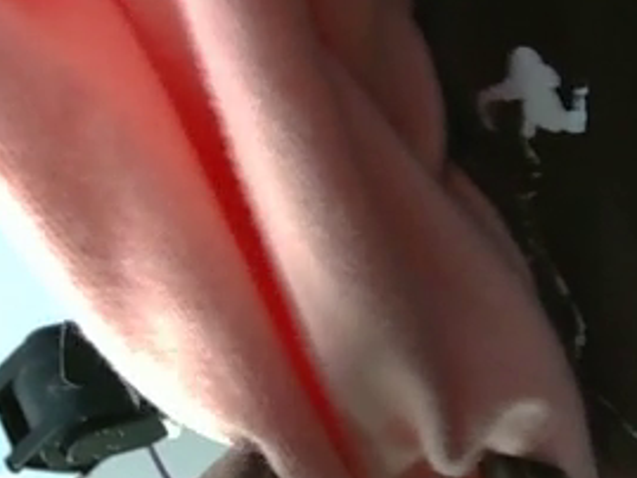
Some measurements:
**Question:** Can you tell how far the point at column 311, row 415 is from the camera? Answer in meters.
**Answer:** around 0.116m

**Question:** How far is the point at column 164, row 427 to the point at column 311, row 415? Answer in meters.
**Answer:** around 0.500m

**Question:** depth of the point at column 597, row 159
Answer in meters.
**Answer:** around 0.089m

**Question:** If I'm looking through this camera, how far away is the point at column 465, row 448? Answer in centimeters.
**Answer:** around 11.5cm

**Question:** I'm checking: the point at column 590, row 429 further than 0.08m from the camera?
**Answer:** yes

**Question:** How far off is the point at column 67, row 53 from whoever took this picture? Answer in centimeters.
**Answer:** around 9.9cm

